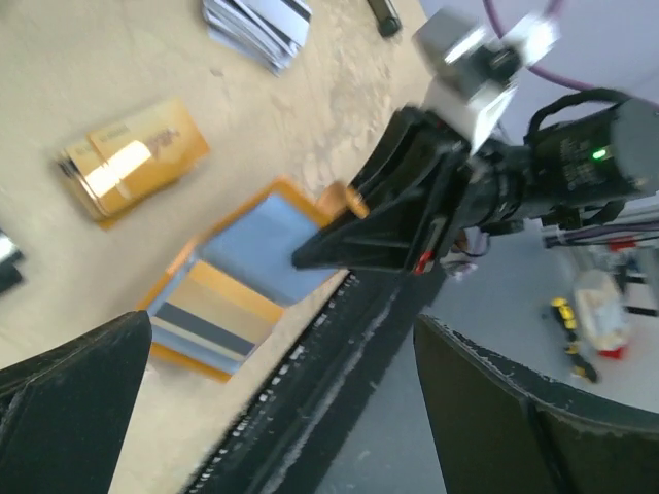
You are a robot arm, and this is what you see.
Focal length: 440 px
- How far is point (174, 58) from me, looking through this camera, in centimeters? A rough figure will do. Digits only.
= 40
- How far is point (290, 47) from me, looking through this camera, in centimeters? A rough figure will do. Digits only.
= 46
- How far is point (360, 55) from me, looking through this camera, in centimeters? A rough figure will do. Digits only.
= 59
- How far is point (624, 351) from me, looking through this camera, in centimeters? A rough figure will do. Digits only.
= 281
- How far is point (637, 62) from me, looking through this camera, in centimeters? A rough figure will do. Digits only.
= 65
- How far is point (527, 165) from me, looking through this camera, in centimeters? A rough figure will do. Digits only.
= 31
